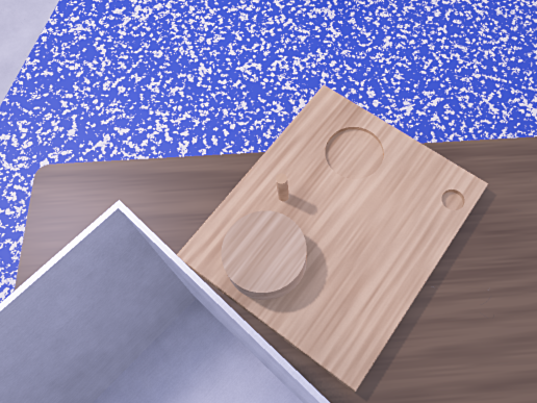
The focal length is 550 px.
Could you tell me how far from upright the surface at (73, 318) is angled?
0°

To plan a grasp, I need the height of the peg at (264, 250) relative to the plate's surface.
1.9 centimetres

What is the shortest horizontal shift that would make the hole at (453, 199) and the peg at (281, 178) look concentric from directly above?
11.4 centimetres

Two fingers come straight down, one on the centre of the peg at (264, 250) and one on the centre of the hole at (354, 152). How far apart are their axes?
9.7 centimetres

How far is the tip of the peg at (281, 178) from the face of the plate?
2.8 centimetres

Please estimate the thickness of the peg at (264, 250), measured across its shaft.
5.2 centimetres

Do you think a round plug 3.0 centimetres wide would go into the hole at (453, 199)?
no

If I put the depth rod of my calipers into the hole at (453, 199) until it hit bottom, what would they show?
0.5 centimetres

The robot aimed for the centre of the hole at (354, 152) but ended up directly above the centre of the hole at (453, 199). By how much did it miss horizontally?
7.5 centimetres

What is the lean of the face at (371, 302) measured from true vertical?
90°

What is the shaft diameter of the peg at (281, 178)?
0.7 centimetres

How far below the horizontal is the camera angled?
67°

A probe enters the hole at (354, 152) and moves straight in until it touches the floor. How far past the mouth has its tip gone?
0.4 centimetres

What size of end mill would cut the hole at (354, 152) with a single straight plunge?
4.1 centimetres

